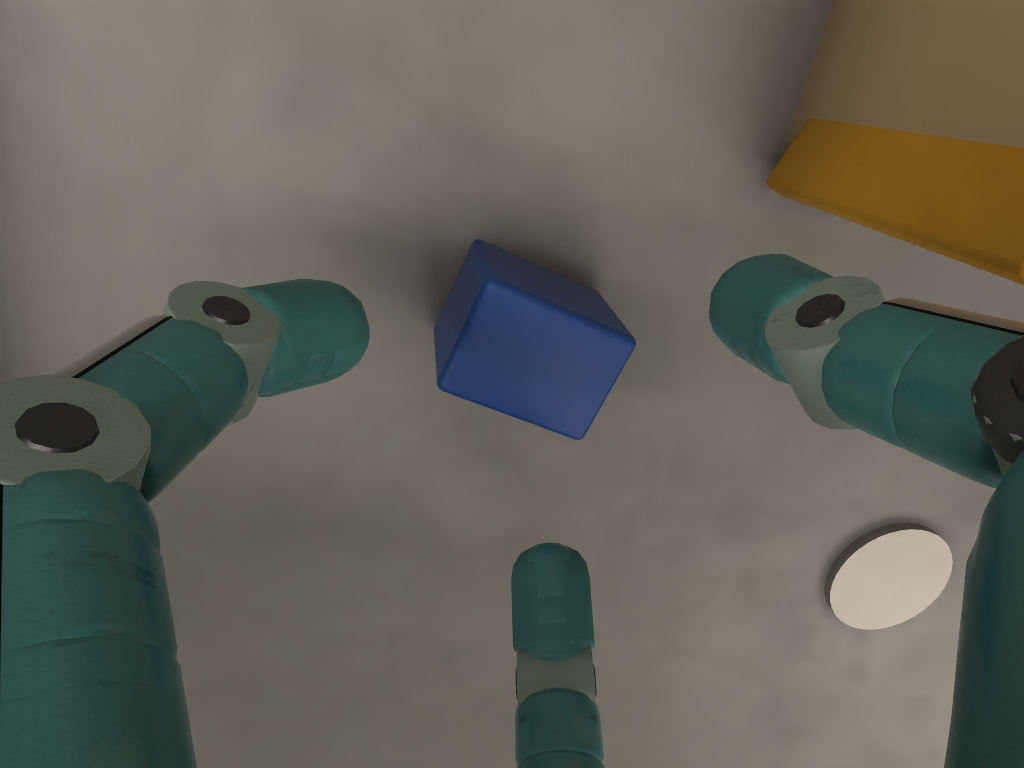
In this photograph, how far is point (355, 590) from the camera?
23.1cm

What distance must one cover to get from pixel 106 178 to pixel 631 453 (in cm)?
16.6

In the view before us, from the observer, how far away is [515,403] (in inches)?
6.43

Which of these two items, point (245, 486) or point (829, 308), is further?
point (245, 486)

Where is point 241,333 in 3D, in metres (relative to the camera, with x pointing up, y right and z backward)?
(0.007, -0.039, -0.098)

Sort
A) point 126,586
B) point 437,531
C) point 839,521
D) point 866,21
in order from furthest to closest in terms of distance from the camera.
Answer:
1. point 839,521
2. point 437,531
3. point 866,21
4. point 126,586

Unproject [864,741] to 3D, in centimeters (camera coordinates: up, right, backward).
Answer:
(-15.9, 15.7, -30.3)

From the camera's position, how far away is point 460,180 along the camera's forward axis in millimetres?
178

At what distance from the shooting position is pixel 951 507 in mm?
249

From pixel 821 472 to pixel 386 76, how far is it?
18.6 cm

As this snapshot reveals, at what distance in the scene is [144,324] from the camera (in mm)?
92

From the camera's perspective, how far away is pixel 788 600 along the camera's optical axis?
259mm

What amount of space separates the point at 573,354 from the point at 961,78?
92mm

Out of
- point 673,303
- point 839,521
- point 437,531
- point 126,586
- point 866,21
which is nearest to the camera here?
point 126,586

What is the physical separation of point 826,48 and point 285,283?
0.147 m

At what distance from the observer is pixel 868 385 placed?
84 millimetres

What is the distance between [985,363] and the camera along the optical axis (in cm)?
7.2

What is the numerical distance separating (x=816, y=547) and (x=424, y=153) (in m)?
0.194

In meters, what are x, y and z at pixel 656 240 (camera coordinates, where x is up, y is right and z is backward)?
(0.040, 0.041, -0.192)

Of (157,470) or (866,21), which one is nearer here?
(157,470)

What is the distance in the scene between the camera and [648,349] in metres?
0.206

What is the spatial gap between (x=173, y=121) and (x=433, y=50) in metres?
0.065

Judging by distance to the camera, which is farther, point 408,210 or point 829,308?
point 408,210
